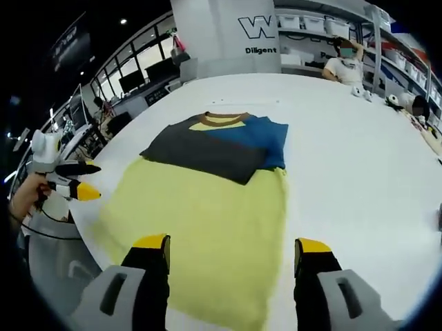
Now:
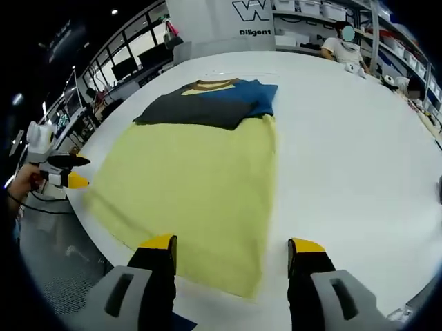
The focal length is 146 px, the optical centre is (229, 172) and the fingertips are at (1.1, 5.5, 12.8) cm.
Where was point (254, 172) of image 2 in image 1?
[265, 236]
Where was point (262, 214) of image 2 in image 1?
[271, 271]
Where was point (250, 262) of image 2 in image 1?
[255, 309]
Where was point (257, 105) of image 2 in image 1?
[269, 155]
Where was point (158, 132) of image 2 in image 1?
[166, 173]
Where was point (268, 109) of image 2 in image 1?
[279, 161]
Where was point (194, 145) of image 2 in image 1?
[205, 200]
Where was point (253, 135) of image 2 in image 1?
[264, 193]
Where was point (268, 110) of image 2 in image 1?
[280, 163]
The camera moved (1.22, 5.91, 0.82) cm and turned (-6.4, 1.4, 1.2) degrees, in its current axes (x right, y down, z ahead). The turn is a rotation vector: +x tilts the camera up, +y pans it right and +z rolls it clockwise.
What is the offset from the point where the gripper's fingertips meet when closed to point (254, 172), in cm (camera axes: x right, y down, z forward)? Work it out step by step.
In image 1: (265, 236)
Lens distortion: too large to triangulate
Estimated depth ≈ 16.5 cm
Right of the camera = (x − centre x) × depth ÷ focal length = (254 − 229) × 16.5 ÷ 146 = 2.8 cm
Down from the camera = (y − centre y) × depth ÷ focal length = (172 − 172) × 16.5 ÷ 146 = 0.0 cm
Offset = (right, down, depth) − fingertips = (2.8, 0.0, 16.5) − (1.1, 5.5, 12.8) = (1.7, -5.5, 3.7) cm
Between the fingers? no
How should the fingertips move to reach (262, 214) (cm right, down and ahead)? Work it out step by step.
In image 1: (271, 271)
Lens distortion: too large to triangulate
Estimated depth ≈ 13.5 cm
Right of the camera ≈ 3.2 cm
Down from the camera ≈ 4.1 cm
Offset = (right, down, depth) − fingertips = (3.2, 4.1, 13.5) − (1.1, 5.5, 12.8) = (2.1, -1.4, 0.7) cm
Between the fingers? maybe
